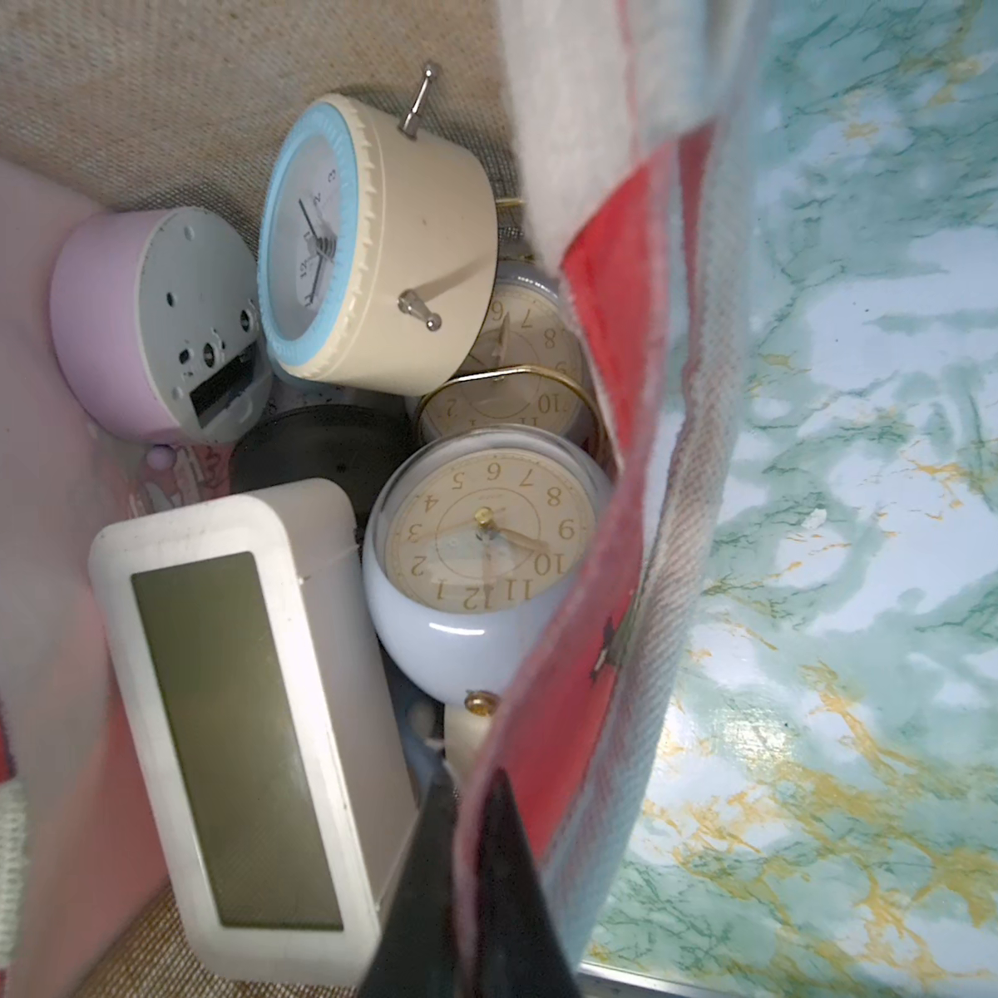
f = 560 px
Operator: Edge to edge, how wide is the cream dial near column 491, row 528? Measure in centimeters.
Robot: A grasp on the cream dial near column 491, row 528 requires a jaw opening of about 6.5cm.
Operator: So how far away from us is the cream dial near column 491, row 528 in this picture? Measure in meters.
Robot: The cream dial near column 491, row 528 is at a depth of 0.173m.
